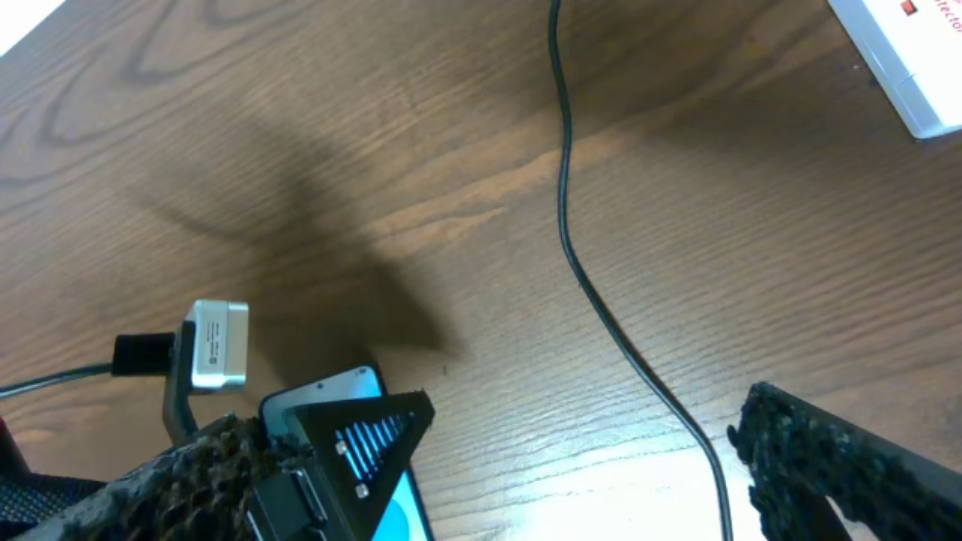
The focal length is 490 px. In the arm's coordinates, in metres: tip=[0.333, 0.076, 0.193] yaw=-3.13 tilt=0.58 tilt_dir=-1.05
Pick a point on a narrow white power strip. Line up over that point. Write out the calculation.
Narrow white power strip: at (904, 30)
Where the gripper would land: (584, 352)
Offset right in the image ≈ 0.150 m
Offset up in the image ≈ 0.153 m
Image right, in the arm's axes = (cos(yaw), sin(yaw)) = (cos(-3.13), sin(-3.13)) = (-1.000, -0.012)
Image up, in the arm's axes = (-sin(yaw), cos(yaw)) = (0.012, -1.000)
Move = offset right × image right + offset up × image up = 0.150 × (-1.000, -0.012) + 0.153 × (0.012, -1.000) = (-0.148, -0.155) m
New position = tip + move = (0.333, 0.076) + (-0.148, -0.155) = (0.185, -0.079) m
Length of the move = √((-0.148)² + (-0.155)²) = 0.214 m
Lined up before moving (within 0.02 m)? 0.214 ≥ 0.02, so no
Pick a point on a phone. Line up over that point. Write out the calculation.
Phone: at (355, 383)
Where the gripper would land: (584, 352)
Offset right in the image ≈ -0.144 m
Offset up in the image ≈ -0.023 m
Image right, in the arm's axes = (cos(yaw), sin(yaw)) = (cos(-3.13), sin(-3.13)) = (-1.000, -0.012)
Image up, in the arm's axes = (-sin(yaw), cos(yaw)) = (0.012, -1.000)
Move = offset right × image right + offset up × image up = -0.144 × (-1.000, -0.012) + (-0.023) × (0.012, -1.000) = (0.144, 0.025) m
New position = tip + move = (0.333, 0.076) + (0.144, 0.025) = (0.477, 0.101) m
Length of the move = √(0.144² + 0.025²) = 0.146 m
Lined up before moving (within 0.02 m)? 0.146 ≥ 0.02, so no
